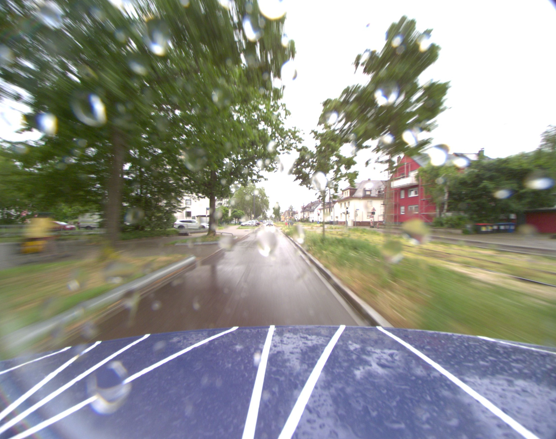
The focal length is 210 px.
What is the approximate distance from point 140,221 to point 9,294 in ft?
39.7

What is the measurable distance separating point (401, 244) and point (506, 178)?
17.1 meters

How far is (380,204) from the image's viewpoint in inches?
1991

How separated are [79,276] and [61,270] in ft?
4.87

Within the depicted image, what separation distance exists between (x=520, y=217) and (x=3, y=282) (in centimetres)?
3673

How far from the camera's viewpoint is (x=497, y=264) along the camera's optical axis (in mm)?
8163

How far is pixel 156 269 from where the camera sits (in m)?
6.11

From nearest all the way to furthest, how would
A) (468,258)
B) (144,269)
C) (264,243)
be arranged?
(144,269) → (468,258) → (264,243)

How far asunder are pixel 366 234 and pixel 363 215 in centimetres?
2916

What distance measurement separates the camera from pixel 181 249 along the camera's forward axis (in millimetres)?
11689

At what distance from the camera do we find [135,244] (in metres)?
12.9

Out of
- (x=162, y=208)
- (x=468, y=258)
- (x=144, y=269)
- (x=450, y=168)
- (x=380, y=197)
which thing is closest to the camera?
(x=144, y=269)

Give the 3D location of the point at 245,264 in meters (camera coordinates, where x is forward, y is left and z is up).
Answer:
(8.01, 1.30, -1.74)

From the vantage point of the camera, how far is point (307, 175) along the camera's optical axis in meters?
11.0

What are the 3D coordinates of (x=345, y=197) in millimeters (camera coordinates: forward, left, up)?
(54725, -17332, 5628)

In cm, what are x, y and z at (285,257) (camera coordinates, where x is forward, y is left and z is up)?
(927, -31, -170)

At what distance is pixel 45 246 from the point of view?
7.00 m

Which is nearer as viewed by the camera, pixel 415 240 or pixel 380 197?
pixel 415 240

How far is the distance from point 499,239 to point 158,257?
2523 cm

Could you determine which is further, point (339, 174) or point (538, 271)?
point (339, 174)

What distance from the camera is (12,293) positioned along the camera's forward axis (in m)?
3.95

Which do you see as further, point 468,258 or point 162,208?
point 162,208

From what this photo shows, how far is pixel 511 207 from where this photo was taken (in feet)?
68.1
